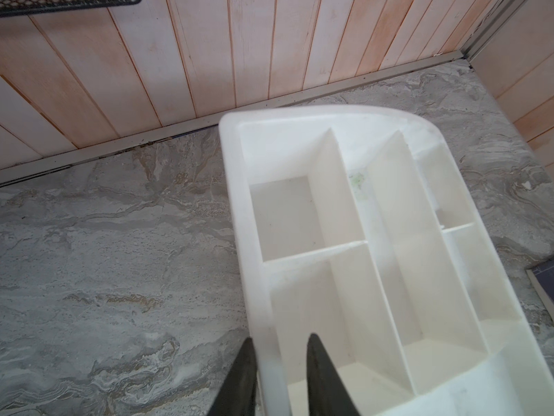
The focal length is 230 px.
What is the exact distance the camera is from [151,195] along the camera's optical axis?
36.7cm

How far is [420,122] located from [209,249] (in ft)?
0.979

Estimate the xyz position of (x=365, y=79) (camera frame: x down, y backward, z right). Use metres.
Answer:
(-0.264, -0.513, 0.194)

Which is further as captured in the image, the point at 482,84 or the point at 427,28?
the point at 482,84

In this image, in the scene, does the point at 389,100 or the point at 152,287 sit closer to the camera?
the point at 152,287

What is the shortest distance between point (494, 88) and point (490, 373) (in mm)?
697

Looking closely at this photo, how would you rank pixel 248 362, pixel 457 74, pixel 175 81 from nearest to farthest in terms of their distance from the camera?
1. pixel 248 362
2. pixel 175 81
3. pixel 457 74

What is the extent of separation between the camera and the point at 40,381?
280 millimetres

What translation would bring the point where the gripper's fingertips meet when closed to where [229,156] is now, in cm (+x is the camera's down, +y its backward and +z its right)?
(-7.5, -1.9, -2.5)

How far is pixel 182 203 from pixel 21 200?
8.70 inches

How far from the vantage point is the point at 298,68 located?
1.429 ft

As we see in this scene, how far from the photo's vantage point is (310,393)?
0.084m

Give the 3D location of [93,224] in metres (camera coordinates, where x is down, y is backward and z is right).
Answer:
(0.022, -0.344, -0.267)

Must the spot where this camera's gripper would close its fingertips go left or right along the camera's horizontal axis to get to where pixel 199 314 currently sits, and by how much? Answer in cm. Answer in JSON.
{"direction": "left", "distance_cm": 10.9}

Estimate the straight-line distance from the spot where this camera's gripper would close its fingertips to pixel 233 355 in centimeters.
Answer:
26.1

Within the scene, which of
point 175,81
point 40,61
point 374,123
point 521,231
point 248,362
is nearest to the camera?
point 248,362

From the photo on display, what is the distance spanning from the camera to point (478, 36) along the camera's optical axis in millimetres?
547

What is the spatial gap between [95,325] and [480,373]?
39.8 cm

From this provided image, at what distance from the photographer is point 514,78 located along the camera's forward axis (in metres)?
0.529

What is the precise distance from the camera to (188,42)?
328 millimetres

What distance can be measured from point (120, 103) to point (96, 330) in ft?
0.987

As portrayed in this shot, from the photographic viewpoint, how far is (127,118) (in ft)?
1.266

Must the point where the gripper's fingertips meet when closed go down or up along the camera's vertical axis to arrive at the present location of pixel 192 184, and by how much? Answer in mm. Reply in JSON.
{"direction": "up", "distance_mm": 87}

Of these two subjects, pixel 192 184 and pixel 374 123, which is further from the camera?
pixel 192 184

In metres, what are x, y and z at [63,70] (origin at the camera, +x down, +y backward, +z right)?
(-0.159, -0.297, -0.263)

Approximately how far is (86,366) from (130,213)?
0.616 ft

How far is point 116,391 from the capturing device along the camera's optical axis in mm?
284
